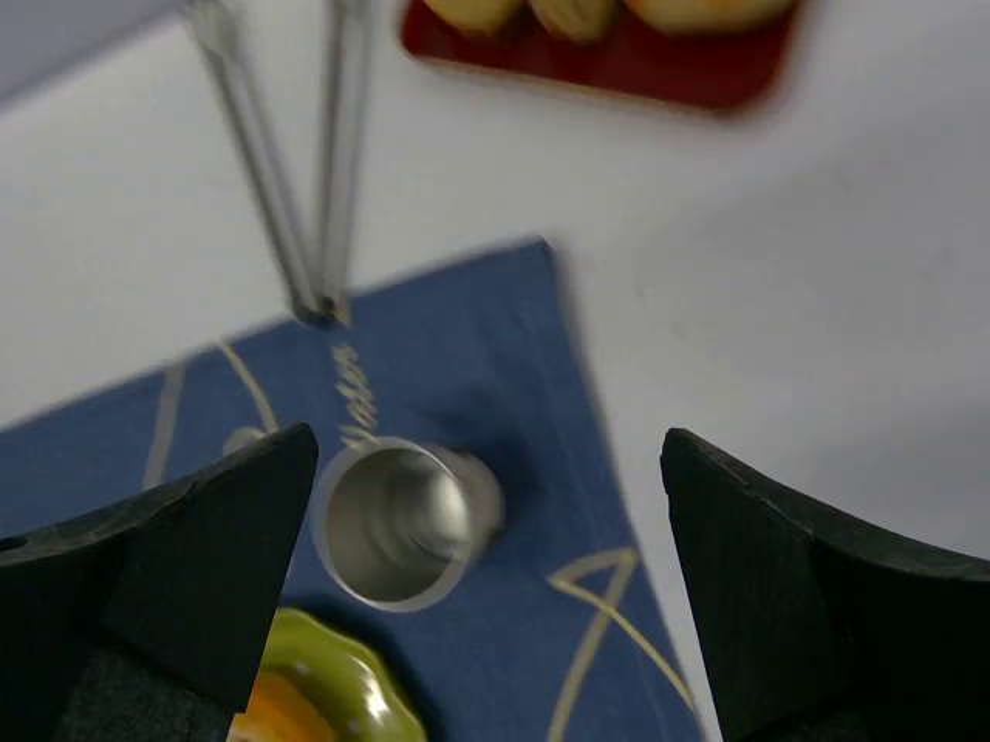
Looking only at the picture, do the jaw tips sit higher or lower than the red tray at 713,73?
Lower.
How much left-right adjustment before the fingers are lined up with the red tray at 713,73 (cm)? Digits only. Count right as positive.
+12.1
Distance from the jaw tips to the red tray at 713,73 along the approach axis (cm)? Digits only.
26.9
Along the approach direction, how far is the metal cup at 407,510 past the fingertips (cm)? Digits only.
7.1
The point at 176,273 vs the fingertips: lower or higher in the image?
Higher.
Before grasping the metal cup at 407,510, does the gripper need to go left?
Yes.
